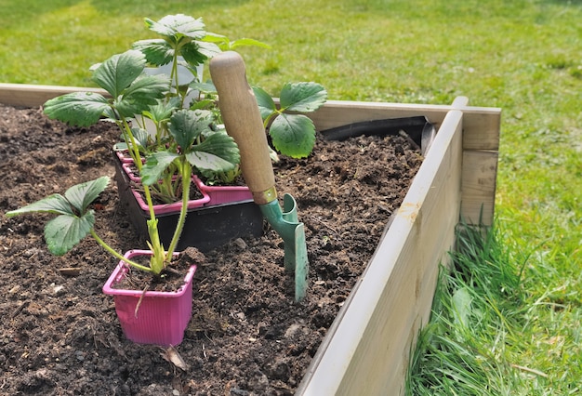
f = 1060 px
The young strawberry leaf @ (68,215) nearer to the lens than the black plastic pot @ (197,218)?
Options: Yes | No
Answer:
Yes
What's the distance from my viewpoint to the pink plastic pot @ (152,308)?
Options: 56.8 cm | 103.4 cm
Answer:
103.4 cm
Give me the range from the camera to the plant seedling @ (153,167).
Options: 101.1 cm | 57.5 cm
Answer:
101.1 cm
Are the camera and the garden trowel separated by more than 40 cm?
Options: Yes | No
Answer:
Yes
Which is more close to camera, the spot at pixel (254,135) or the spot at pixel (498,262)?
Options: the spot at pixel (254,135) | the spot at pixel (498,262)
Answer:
the spot at pixel (254,135)
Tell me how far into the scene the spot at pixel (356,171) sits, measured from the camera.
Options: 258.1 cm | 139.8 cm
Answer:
139.8 cm
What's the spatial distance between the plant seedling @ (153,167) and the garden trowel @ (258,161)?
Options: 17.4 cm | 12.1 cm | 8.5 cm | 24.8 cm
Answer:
12.1 cm
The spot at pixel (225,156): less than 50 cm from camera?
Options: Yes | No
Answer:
No
